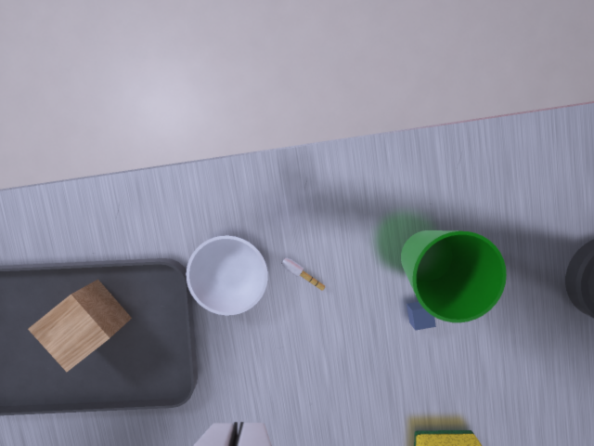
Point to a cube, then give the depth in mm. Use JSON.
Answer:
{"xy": [80, 324], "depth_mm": 388}

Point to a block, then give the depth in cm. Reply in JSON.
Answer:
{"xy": [419, 317], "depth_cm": 42.6}

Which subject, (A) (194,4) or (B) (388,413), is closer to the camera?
(B) (388,413)

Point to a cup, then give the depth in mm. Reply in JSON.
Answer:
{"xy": [454, 273], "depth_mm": 425}

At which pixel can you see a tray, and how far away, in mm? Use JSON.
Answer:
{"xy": [118, 366], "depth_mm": 450}

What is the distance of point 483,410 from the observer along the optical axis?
461 millimetres

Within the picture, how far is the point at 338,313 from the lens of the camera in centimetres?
44.7

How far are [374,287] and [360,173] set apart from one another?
121 mm

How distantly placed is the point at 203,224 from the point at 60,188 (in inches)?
5.86

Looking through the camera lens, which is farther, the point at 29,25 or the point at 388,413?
the point at 29,25

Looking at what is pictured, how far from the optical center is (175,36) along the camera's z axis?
98.9 centimetres

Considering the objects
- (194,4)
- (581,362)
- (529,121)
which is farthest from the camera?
(194,4)

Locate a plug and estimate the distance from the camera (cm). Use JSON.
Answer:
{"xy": [299, 270], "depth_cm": 42.9}

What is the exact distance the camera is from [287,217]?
434 millimetres

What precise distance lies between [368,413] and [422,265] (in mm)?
174

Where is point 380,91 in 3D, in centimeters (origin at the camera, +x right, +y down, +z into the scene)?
(20.1, -31.4, 100.8)

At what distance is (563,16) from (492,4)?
0.172m

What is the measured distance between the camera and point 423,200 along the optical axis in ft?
1.419

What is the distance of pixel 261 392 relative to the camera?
45.7cm

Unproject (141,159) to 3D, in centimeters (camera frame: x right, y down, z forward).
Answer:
(-37.8, -15.4, 102.4)

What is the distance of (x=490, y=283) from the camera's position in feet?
1.212

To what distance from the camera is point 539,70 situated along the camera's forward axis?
1.003 meters

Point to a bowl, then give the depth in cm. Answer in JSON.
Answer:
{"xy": [226, 275], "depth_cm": 43.7}
